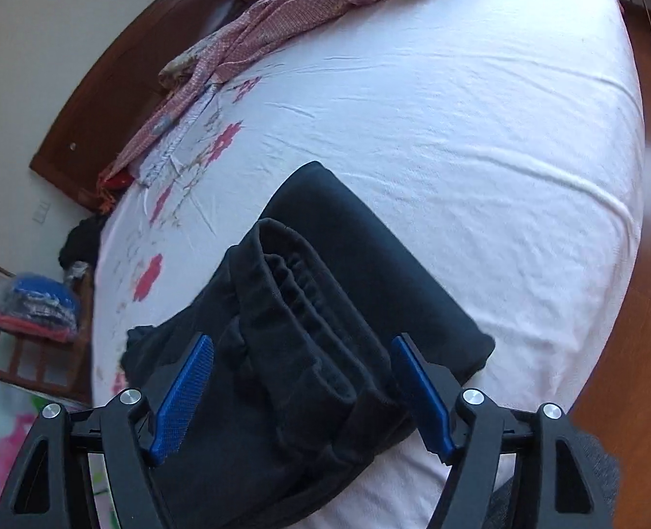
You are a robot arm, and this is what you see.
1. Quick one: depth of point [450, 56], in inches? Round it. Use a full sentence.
The camera is separated from point [450, 56] by 10 inches.
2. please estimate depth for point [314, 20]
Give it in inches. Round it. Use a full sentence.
Relative to the camera, point [314, 20] sits at a depth of 22 inches.
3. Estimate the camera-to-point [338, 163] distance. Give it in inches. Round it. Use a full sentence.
Point [338, 163] lies at roughly 11 inches from the camera.
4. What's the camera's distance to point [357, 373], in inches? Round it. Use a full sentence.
The estimated depth of point [357, 373] from the camera is 5 inches.
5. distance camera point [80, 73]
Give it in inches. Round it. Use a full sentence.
The camera sees point [80, 73] at a depth of 42 inches.
